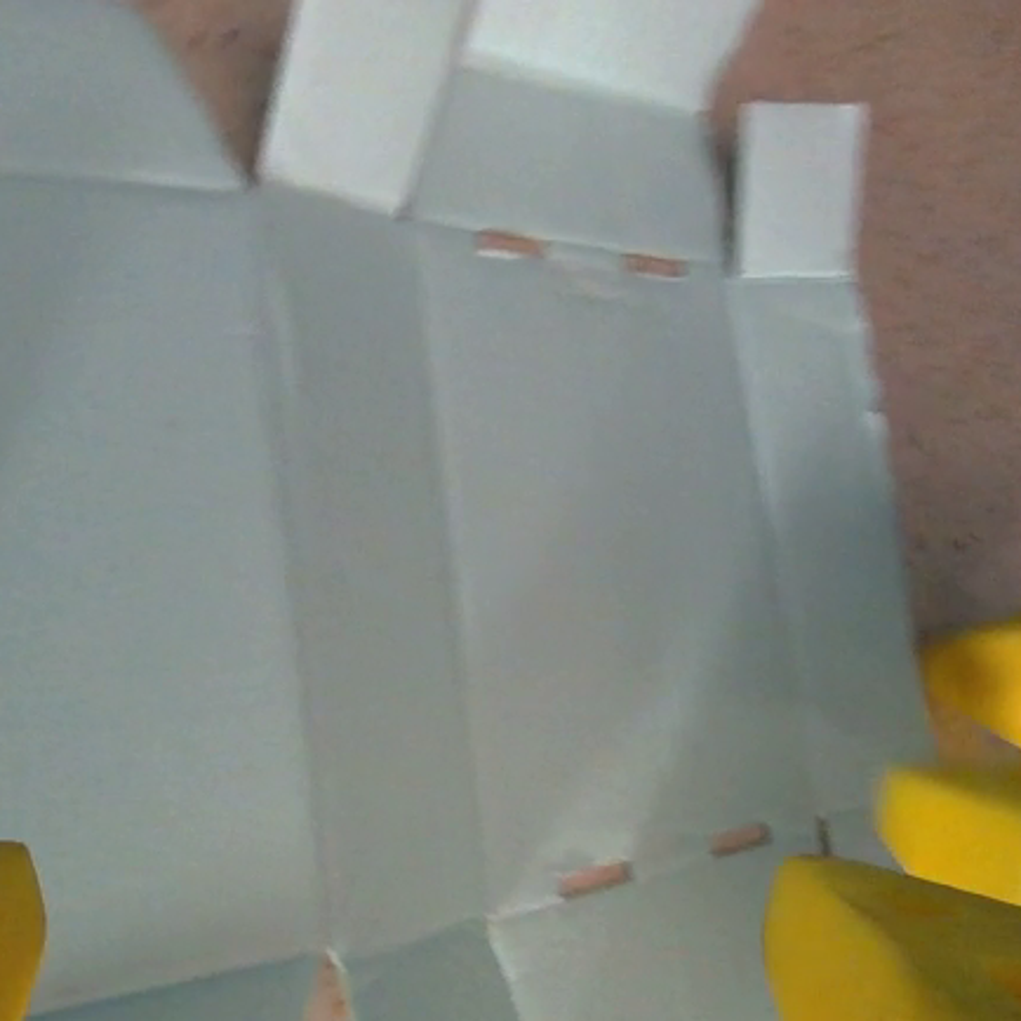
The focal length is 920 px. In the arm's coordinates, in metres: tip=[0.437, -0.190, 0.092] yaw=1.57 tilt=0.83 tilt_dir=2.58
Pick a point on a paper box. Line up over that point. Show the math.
Paper box: at (365, 551)
Where the gripper would land: (179, 836)
Offset right in the picture ≈ 0.035 m
Offset up in the picture ≈ 0.054 m
Picture right, in the arm's axes = (cos(yaw), sin(yaw)) = (cos(1.57), sin(1.57)) = (0.001, 1.000)
Picture up, in the arm's axes = (-sin(yaw), cos(yaw)) = (-1.000, 0.001)
Move = offset right · picture right + offset up · picture up = 0.035 · (0.001, 1.000) + 0.054 · (-1.000, 0.001) = (-0.054, 0.035) m
New position = tip + move = (0.437, -0.190) + (-0.054, 0.035) = (0.383, -0.155) m
Length of the move = √((-0.054)² + 0.035²) = 0.064 m
Lined up to begin with (within 0.02 m)? 0.064 ≥ 0.02, so no
